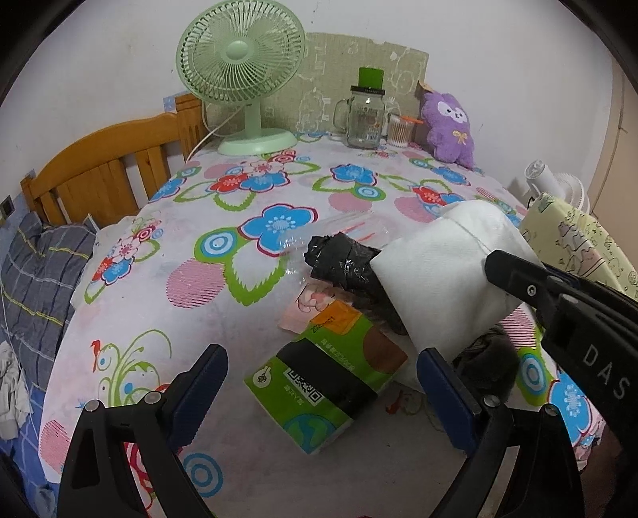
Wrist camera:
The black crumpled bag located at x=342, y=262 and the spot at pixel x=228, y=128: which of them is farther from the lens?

The spot at pixel x=228, y=128.

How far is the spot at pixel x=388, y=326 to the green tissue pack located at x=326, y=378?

2.3 inches.

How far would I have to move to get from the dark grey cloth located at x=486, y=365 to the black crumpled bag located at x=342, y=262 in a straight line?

4.2 inches.

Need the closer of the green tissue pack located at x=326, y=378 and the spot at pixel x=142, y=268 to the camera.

The green tissue pack located at x=326, y=378.

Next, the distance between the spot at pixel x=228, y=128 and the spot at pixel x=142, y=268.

19.6 inches.

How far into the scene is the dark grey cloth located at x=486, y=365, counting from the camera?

4.2 inches.

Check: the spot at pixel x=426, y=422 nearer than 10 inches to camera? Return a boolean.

True

